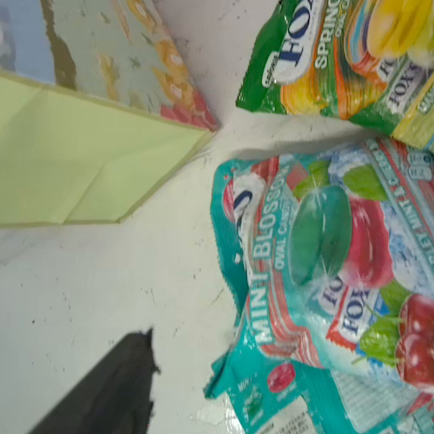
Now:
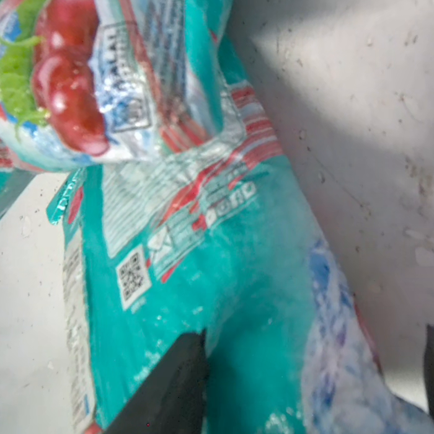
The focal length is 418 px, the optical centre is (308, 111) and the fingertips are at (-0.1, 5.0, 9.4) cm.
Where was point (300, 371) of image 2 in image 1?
out of view
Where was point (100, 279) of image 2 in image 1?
out of view
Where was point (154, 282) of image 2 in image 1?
out of view
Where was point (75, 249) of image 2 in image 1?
[296, 416]
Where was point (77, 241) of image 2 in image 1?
[299, 410]
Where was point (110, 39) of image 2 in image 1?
out of view
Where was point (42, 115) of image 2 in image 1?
[394, 361]
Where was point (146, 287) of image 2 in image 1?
out of view
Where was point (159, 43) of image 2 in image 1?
out of view
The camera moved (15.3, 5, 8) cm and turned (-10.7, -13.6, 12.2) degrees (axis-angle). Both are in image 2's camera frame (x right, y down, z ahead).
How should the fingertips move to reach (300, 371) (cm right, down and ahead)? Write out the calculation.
Same point in image 1: out of view, so can't triangulate
Estimated depth ≈ 7.9 cm
Right of the camera ≈ -0.1 cm
Down from the camera ≈ 4.6 cm
Offset = (right, down, depth) - fingertips = (-0.1, 4.6, 7.9) - (-0.1, 5.0, 9.4) = (0.0, -0.4, -1.5) cm
Between the fingers? maybe
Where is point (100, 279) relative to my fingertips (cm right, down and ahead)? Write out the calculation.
Same point in image 1: out of view, so can't triangulate
Estimated depth ≈ 12.2 cm
Right of the camera ≈ -6.1 cm
Down from the camera ≈ 4.6 cm
Offset = (right, down, depth) - fingertips = (-6.1, 4.6, 12.2) - (-0.1, 5.0, 9.4) = (-6.0, -0.4, 2.8) cm
Between the fingers? no
